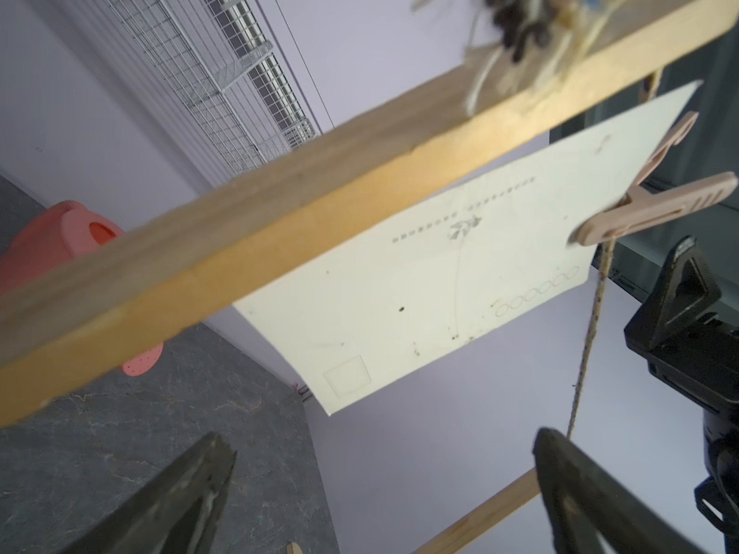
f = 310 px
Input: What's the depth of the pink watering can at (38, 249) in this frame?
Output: 29.4 centimetres
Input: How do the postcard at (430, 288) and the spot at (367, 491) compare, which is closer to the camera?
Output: the postcard at (430, 288)
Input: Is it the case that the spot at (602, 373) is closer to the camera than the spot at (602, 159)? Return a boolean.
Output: false
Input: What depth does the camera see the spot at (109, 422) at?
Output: 36.6 centimetres
